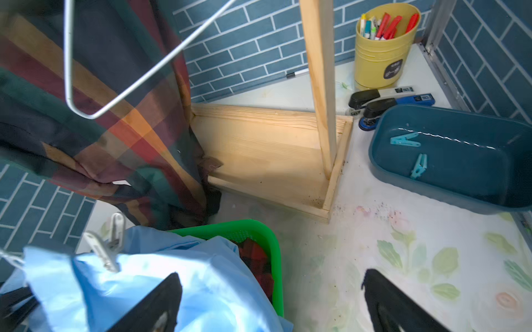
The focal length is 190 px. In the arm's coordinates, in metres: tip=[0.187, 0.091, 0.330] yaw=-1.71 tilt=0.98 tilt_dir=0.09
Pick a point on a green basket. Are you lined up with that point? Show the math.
Green basket: pixel (239, 230)
Where the gripper would land if lowered straight down: (321, 277)
Error right in the image ≈ -0.142 m
Error up in the image ≈ 0.075 m
Image right, in the arm's axes = (cos(yaw), sin(yaw)) = (cos(-1.71), sin(-1.71)) = (-0.139, -0.990)
Image up, in the arm's axes = (-sin(yaw), cos(yaw)) = (0.990, -0.139)
Move = error right × image right + error up × image up = -0.142 × (-0.139, -0.990) + 0.075 × (0.990, -0.139) = (0.094, 0.130) m
Target = tip + move = (0.187, 0.091) + (0.094, 0.130) = (0.281, 0.221) m
Distance to move = √(0.094² + 0.130²) = 0.160 m
Lined up (within 0.02 m)? 0.160 ≥ 0.02, so no
